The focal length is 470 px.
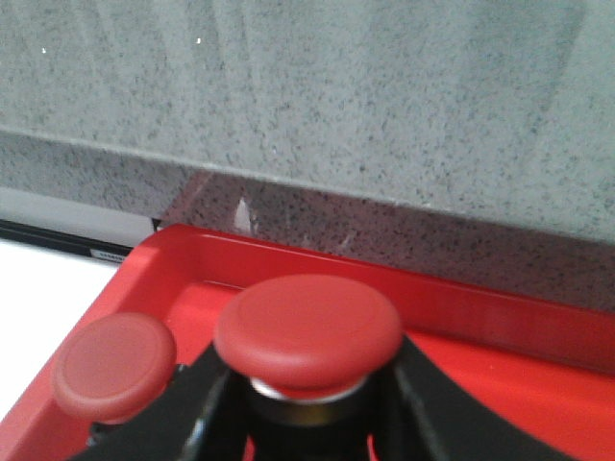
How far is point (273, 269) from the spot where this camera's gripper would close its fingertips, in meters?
0.138

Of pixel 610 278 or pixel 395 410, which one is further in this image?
pixel 610 278

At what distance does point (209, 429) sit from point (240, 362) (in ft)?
0.048

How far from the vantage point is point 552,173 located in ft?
0.695

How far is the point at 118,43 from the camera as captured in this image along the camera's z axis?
306 millimetres

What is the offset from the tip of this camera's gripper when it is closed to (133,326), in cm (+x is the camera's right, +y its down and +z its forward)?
(-6.2, 0.5, 4.8)

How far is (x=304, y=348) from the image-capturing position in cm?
7.9

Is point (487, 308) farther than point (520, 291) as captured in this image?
Yes

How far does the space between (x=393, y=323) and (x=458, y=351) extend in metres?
0.176

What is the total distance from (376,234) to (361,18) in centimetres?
21.5

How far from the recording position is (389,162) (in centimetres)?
21.4

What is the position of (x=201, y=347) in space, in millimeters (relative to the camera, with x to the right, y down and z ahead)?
(-53, 66, 246)

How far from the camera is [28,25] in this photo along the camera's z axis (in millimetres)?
326

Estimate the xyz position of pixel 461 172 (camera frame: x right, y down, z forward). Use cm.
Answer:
(7.0, -2.1, 21.0)

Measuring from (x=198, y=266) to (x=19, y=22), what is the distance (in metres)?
0.221

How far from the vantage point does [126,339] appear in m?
0.160

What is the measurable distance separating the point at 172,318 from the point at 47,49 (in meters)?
0.186

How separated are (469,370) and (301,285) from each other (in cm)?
17.2

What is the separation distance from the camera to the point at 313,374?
0.076 metres

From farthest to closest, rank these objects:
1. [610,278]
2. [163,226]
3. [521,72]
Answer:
[521,72] → [163,226] → [610,278]

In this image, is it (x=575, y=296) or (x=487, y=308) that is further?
(x=487, y=308)

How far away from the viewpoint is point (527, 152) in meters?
0.224

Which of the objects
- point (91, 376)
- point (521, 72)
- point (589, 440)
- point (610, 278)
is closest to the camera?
point (91, 376)

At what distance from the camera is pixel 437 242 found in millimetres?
201

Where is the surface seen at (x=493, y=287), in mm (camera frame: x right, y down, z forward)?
(83, 30, 210)

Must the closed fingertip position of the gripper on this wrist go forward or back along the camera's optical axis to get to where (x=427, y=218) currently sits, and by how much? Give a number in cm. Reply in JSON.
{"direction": "forward", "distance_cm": 7.9}

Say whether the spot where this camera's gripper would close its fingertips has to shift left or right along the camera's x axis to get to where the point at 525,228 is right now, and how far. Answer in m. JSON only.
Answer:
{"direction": "right", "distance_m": 0.083}
